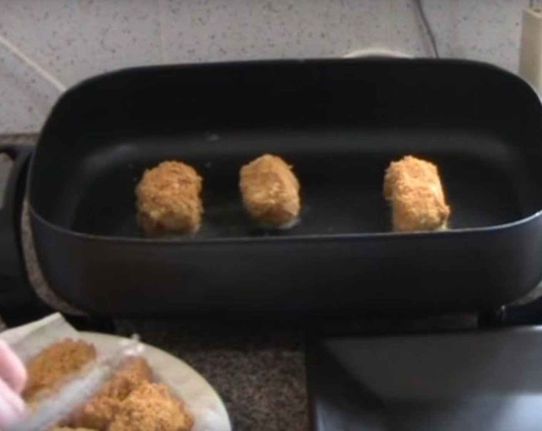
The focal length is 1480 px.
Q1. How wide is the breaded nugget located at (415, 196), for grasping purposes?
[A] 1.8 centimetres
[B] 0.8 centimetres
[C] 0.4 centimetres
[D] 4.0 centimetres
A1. D

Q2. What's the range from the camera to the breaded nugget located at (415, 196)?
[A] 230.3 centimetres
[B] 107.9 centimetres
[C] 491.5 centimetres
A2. B

